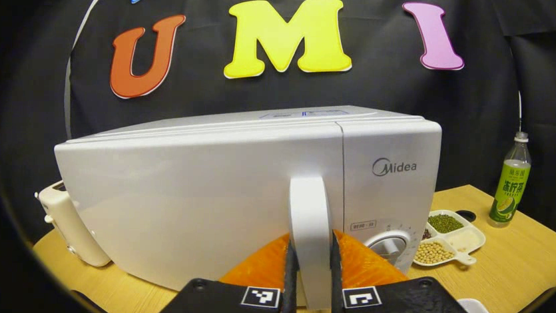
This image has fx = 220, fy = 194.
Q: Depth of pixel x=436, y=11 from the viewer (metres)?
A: approximately 0.390 m
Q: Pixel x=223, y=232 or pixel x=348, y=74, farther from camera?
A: pixel x=348, y=74
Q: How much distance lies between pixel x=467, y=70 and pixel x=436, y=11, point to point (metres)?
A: approximately 0.259 m
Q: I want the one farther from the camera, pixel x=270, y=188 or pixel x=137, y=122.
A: pixel x=137, y=122
